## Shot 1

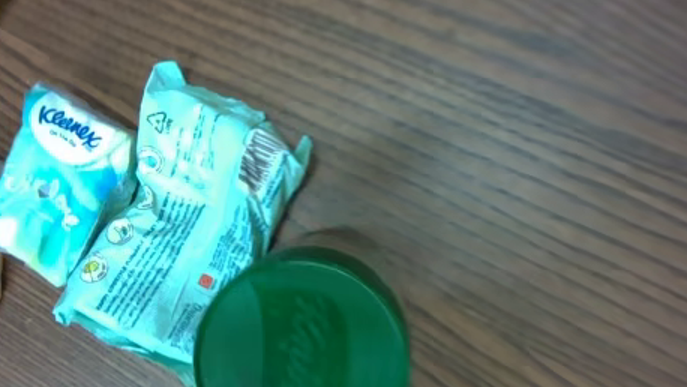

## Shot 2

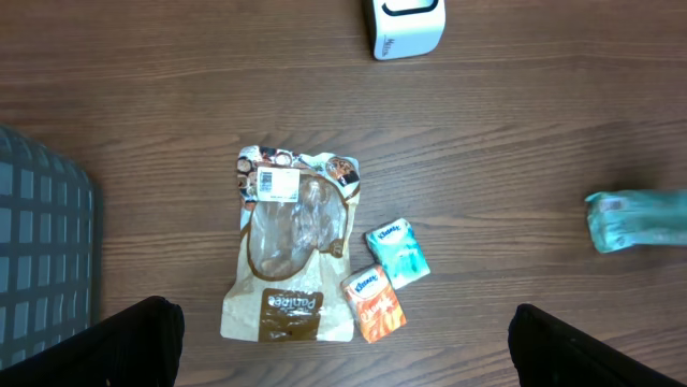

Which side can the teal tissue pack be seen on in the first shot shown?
left

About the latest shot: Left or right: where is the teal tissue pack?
right

